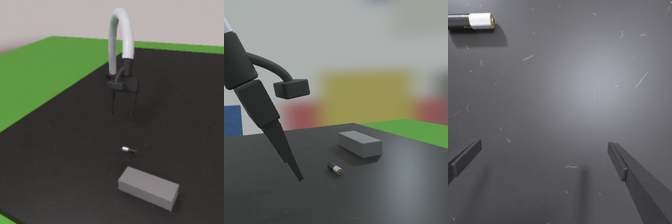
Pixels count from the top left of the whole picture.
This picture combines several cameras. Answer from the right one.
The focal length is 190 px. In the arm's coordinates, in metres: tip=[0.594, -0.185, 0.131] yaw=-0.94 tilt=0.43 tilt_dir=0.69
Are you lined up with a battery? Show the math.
Battery: at (471, 21)
Spot straight below the gripper: (551, 145)
Offset right in the image ≈ -0.083 m
Offset up in the image ≈ 0.117 m
Image right, in the arm's axes = (cos(yaw), sin(yaw)) = (cos(-0.94), sin(-0.94)) = (0.590, -0.808)
Image up, in the arm's axes = (-sin(yaw), cos(yaw)) = (0.808, 0.590)
Move = offset right × image right + offset up × image up = -0.083 × (0.590, -0.808) + 0.117 × (0.808, 0.590) = (0.046, 0.136) m
Target = tip + move = (0.594, -0.185) + (0.046, 0.136) = (0.640, -0.049) m
Distance to move = √(0.046² + 0.136²) = 0.144 m
Lined up (within 0.02 m)? 0.144 ≥ 0.02, so no
